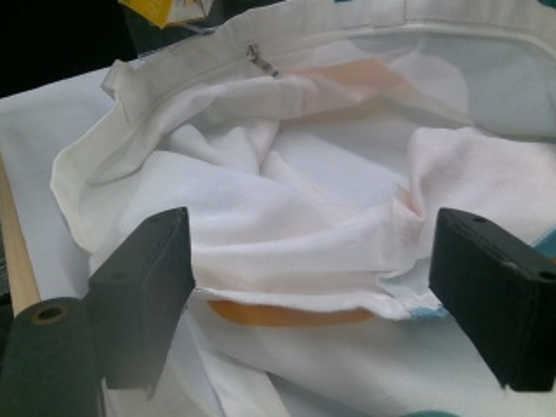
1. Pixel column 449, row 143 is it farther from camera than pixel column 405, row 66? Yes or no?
no
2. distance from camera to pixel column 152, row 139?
Along the camera's viewing axis, pixel column 152, row 139 is 274 millimetres out.
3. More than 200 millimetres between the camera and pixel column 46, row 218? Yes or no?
yes
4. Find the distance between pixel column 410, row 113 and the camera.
The camera is separated from pixel column 410, row 113 by 297 millimetres.
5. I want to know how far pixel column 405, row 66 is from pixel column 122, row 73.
A straight line from pixel column 405, row 66 to pixel column 122, row 73 would be 198 millimetres long.
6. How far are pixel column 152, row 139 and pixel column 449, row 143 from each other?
distance from pixel column 152, row 139 to pixel column 449, row 143 is roughly 197 millimetres
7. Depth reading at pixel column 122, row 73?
The z-distance from the camera to pixel column 122, row 73 is 269 millimetres.
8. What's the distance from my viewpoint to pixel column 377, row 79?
From the viewpoint of this photo, pixel column 377, row 79 is 284 millimetres away.
